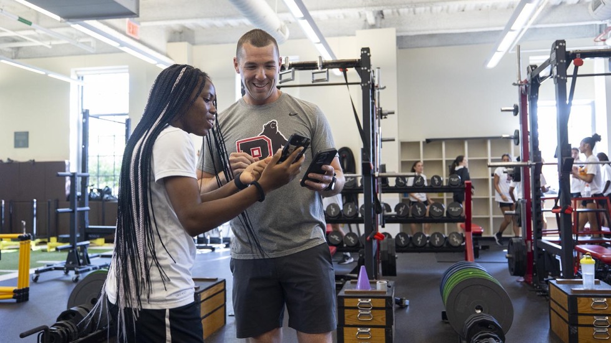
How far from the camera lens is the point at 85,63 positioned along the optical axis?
10.9m

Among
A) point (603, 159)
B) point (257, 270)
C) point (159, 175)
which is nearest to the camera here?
point (159, 175)

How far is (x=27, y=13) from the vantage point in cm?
902

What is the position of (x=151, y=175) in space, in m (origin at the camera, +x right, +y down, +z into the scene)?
(-0.36, 0.01, 1.17)

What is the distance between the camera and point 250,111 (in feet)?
5.59

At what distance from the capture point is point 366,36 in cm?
934

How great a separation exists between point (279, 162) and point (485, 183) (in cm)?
922

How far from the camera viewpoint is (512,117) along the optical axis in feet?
31.3

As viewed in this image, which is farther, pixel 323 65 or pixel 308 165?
pixel 323 65

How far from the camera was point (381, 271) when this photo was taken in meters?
5.30

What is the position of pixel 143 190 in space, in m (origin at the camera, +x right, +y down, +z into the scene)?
(-0.37, 0.04, 1.17)

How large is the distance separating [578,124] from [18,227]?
37.0 feet

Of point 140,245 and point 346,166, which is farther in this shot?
point 346,166

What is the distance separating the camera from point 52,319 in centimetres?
422

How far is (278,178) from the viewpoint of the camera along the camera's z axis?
1.25 metres

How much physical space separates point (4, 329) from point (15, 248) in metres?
5.94

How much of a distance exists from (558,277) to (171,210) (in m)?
4.81

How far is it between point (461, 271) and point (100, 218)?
805cm

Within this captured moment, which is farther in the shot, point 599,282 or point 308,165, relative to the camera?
point 599,282

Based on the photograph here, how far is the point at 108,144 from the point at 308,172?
34.2 feet

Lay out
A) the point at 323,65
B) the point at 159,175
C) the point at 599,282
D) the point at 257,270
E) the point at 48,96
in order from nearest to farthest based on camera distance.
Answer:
the point at 159,175, the point at 257,270, the point at 599,282, the point at 323,65, the point at 48,96

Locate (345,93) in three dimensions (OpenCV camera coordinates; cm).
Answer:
(75, -148, 962)

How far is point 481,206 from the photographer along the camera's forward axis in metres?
9.76
